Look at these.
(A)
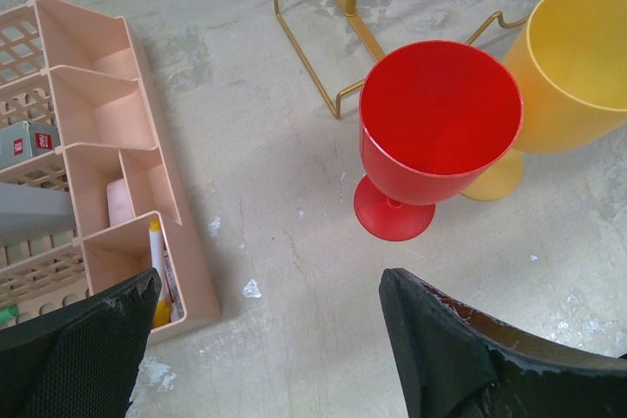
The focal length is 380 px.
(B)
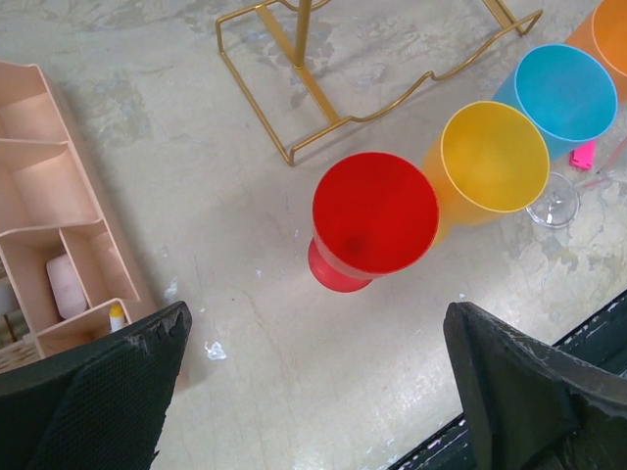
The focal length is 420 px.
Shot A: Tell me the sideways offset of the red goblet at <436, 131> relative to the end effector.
About 10.5 cm right, I think.

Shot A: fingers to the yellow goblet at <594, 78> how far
25.6 cm, roughly.

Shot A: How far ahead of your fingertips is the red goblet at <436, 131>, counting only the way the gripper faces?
Approx. 13.7 cm.

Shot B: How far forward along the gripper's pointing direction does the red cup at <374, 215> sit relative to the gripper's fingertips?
Around 16.8 cm to go.

